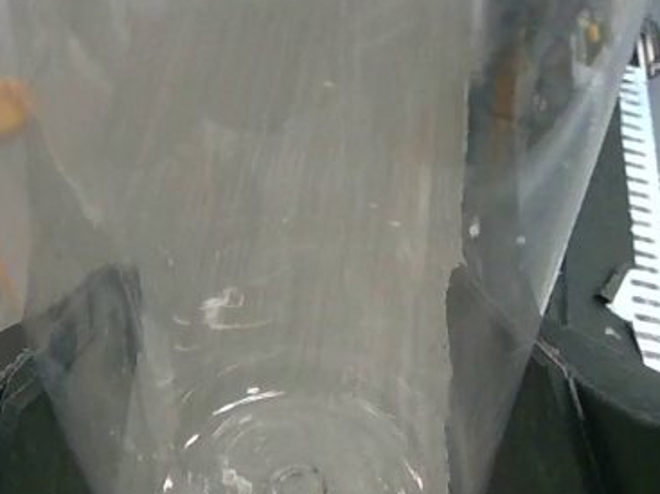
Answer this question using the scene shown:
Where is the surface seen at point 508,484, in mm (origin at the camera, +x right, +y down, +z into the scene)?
(26, 35, 108)

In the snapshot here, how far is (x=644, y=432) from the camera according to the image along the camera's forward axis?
0.220ft

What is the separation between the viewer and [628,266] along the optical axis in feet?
1.406

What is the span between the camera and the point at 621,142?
18.64 inches

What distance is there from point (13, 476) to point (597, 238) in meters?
0.407

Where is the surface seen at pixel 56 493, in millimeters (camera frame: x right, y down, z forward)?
(-37, 33, 97)

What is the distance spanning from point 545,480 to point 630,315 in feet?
1.159

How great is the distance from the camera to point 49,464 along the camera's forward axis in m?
0.094

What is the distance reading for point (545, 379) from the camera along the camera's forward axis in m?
0.091

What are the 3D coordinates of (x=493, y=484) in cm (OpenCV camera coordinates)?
(2.6, 3.7, 11.5)

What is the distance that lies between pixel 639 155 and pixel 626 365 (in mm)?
420

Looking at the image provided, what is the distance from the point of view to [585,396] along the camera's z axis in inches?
3.27

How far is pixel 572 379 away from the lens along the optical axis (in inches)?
3.47

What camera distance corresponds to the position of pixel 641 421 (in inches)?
2.77

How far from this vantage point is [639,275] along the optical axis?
16.88 inches
